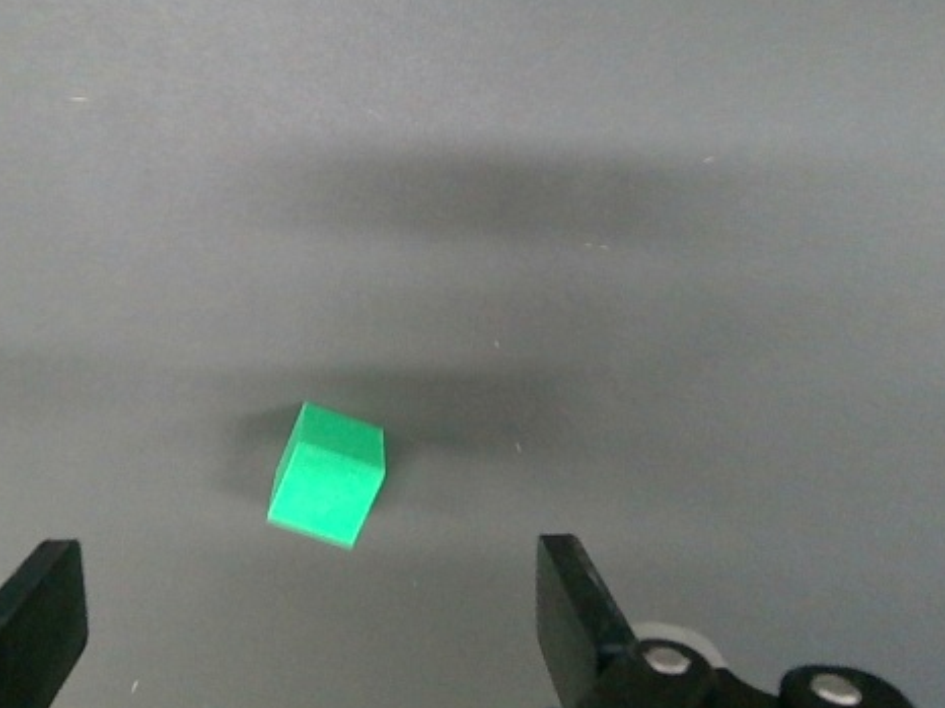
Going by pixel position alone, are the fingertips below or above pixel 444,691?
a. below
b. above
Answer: b. above
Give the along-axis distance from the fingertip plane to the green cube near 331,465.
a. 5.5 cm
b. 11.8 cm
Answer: b. 11.8 cm
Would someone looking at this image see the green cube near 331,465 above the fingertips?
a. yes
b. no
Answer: a. yes
